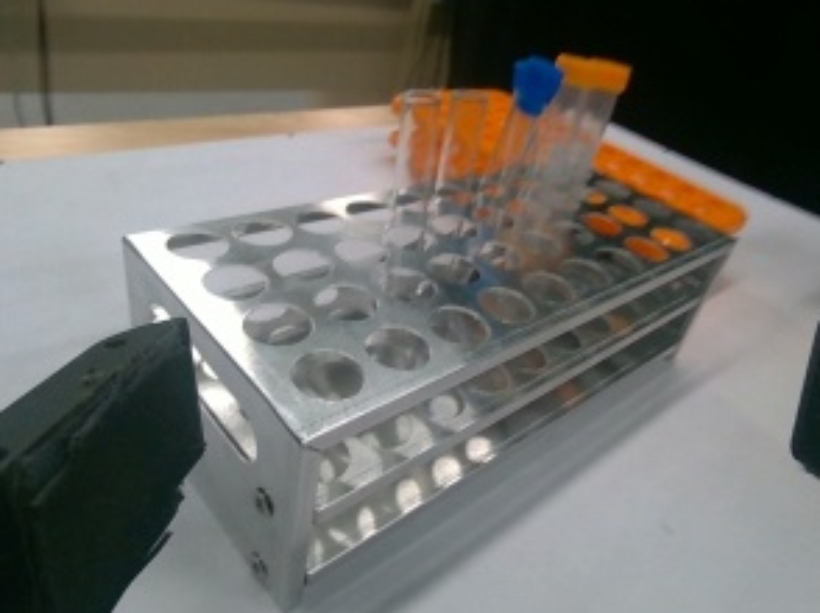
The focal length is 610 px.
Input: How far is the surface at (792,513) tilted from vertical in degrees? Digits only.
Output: 90
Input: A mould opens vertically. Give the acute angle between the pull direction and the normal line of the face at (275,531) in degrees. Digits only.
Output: 90
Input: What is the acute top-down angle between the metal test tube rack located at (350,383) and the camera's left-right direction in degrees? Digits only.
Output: 40
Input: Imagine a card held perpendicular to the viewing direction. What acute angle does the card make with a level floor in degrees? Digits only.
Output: 56
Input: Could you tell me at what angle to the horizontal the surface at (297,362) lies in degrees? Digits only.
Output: 6
